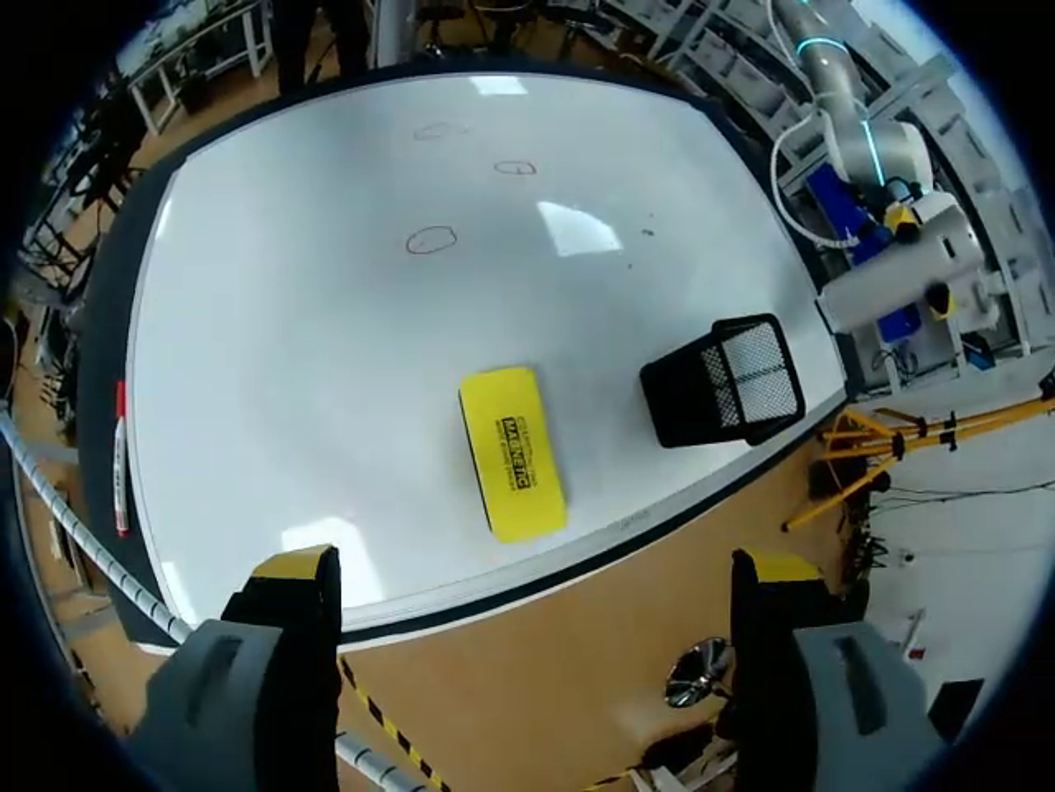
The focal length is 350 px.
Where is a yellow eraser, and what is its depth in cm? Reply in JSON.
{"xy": [503, 413], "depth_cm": 21.8}
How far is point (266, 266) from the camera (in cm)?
21.4
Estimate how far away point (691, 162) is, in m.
0.37
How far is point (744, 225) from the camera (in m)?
0.37
